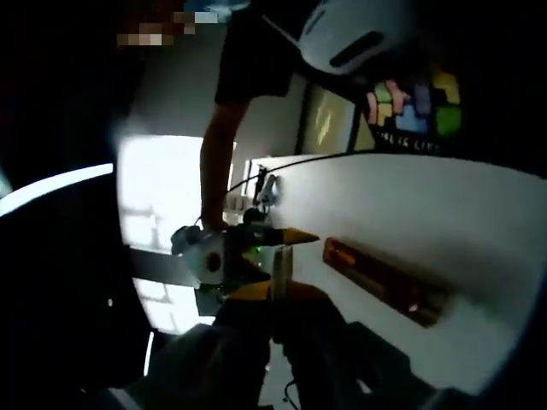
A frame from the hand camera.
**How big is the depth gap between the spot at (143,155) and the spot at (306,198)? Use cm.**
Approximately 135 centimetres

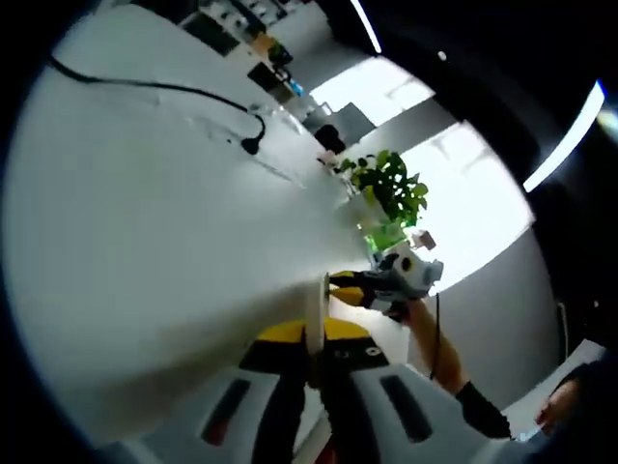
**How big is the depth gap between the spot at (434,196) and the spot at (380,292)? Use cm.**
Approximately 181 centimetres

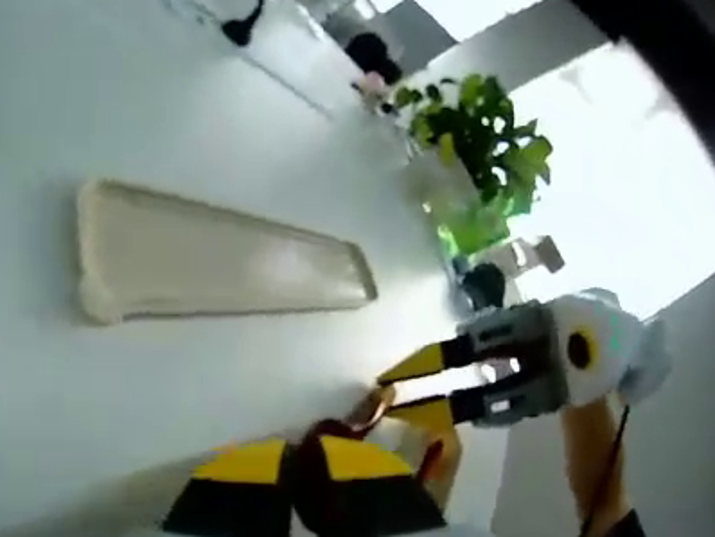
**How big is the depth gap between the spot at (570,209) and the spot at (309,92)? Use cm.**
Approximately 165 centimetres

